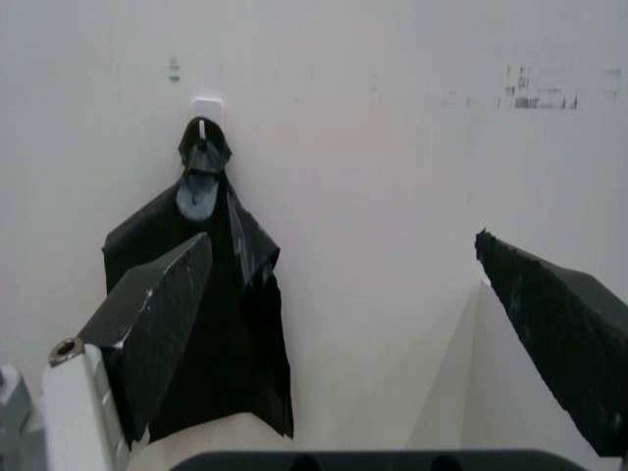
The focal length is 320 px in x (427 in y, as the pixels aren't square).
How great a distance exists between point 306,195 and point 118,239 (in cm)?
29.6

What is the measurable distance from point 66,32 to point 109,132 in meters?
0.119

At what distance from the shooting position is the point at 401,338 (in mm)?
604

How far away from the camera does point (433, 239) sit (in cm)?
57.0

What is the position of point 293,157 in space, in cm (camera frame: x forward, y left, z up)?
(53.0, 3.0, 10.0)

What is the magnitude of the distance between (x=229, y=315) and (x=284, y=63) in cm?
32.4

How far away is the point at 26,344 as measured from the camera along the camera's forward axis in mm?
565

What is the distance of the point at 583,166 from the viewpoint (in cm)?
55.6

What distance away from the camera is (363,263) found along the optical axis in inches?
22.51

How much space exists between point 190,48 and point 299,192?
238 millimetres

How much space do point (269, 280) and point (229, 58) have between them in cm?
26.6

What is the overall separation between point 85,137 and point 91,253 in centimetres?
14.6

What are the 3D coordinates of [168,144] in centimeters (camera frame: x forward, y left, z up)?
(51.5, 23.3, 11.4)

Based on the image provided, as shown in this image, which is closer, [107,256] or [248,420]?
[107,256]

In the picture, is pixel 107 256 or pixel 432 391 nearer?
pixel 107 256

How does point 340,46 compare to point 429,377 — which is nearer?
point 340,46

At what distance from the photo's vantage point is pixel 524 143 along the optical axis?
1.785ft

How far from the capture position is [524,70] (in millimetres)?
521

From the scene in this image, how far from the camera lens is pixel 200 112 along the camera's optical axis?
50.8 cm

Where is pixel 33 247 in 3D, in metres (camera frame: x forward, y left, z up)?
(0.533, 0.471, -0.012)

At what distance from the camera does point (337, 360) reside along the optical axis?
0.607 metres
